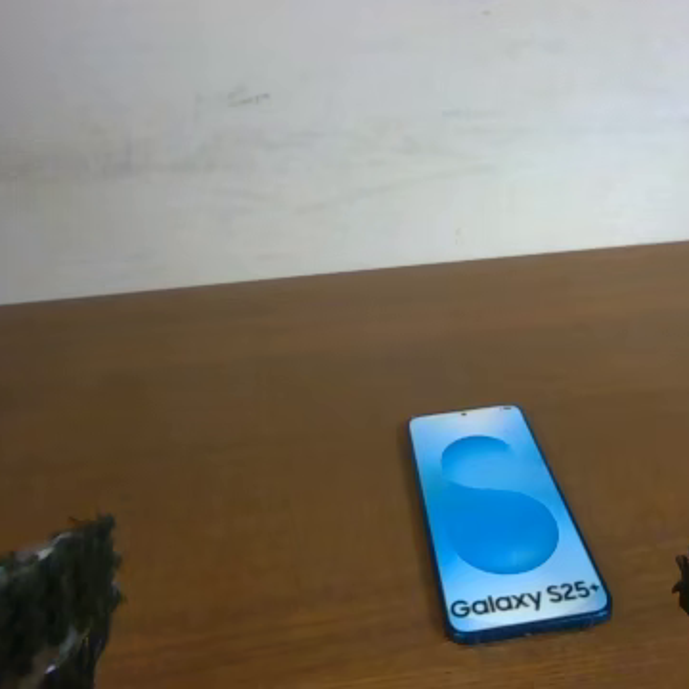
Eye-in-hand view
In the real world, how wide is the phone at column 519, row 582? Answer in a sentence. A grasp on the phone at column 519, row 582 requires a jaw opening of about 0.076 metres.
